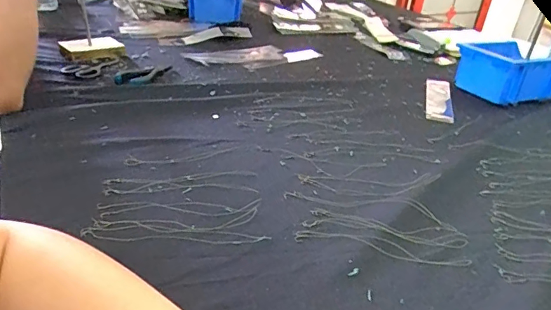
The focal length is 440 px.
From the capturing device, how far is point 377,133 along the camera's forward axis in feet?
2.04

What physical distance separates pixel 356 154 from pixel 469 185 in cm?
13.6

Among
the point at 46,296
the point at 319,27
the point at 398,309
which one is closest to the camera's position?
the point at 46,296

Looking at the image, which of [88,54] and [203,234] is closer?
[203,234]

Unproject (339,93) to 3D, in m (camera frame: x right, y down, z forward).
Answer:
(0.106, -0.104, 0.745)

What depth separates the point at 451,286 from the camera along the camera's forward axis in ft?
1.23

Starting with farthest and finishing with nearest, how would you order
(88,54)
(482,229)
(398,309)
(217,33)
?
(217,33) > (88,54) > (482,229) > (398,309)

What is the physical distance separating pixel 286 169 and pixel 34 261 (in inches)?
12.40

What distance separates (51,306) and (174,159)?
0.983 feet

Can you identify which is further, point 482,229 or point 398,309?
point 482,229

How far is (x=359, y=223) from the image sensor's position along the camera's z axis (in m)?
0.44

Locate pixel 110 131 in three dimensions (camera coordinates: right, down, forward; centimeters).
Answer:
(-21.1, -3.0, 55.6)

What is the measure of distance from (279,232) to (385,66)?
59.5 centimetres

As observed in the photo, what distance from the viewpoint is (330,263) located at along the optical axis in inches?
15.02

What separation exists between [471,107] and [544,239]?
1.173 feet

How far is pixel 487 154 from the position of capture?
59.5cm

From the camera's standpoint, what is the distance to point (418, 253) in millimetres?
407

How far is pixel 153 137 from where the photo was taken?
0.55m

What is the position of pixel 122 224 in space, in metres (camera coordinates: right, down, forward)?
(-0.143, 0.065, 0.402)

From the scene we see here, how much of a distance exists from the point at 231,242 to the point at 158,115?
27.4cm

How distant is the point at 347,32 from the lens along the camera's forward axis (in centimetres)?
114.2

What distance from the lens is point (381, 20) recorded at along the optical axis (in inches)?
50.21

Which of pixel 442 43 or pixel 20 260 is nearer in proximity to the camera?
pixel 20 260
